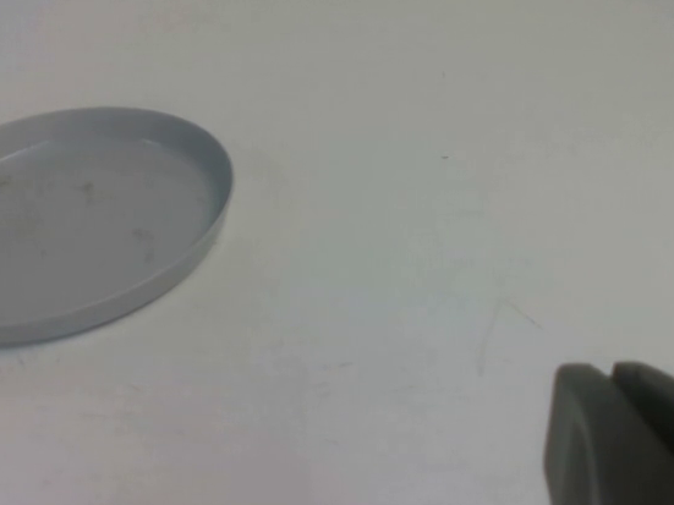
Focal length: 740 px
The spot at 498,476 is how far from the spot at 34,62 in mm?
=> Roughly 462 millimeters.
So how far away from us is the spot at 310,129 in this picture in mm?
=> About 467 millimeters.
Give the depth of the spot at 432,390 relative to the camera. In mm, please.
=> 300 millimeters, roughly.
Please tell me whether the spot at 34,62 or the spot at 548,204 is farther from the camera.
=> I think the spot at 34,62.
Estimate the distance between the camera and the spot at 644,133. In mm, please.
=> Depth: 444 millimeters.
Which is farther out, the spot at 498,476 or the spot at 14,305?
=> Probably the spot at 14,305.
